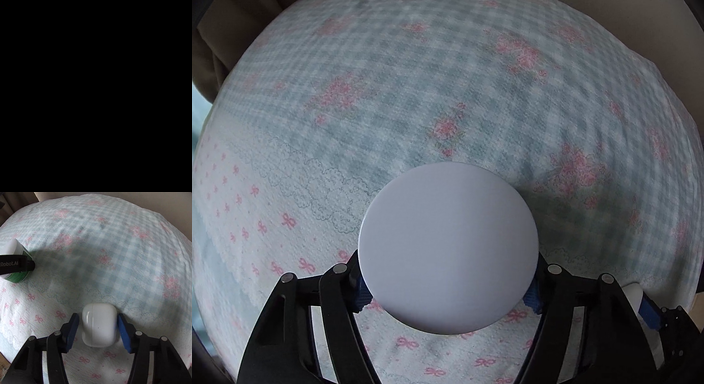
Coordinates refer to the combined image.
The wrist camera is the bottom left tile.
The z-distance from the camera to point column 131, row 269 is 12.5 cm.
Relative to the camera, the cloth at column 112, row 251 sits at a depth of 13.4 cm.
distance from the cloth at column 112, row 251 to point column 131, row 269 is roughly 4.2 cm
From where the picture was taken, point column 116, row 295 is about 11.9 cm away.
